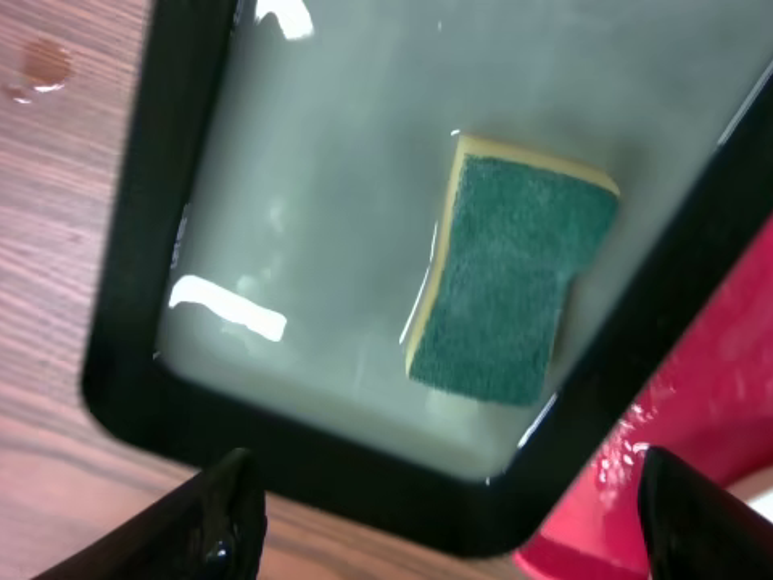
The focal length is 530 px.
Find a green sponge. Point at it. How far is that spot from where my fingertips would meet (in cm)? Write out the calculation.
Where the fingertips would meet: pixel (446, 476), depth ≈ 9.5 cm
Green sponge: pixel (509, 276), depth ≈ 17.9 cm
Forward = object depth - fingertip depth = 17.9 - 9.5 = 8.4 cm
Right of the fingertips ≈ 2.1 cm
Down from the fingertips ≈ -3.9 cm
Distance = sqrt(forward^2 + right^2 + down^2) = sqrt(8.4^2 + 2.1^2 + (-3.9)^2) = 9.5 cm
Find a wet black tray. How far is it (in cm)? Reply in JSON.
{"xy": [147, 290], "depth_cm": 20.1}
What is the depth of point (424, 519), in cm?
23.2
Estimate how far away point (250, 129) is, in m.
0.188
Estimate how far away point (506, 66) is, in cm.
17.8
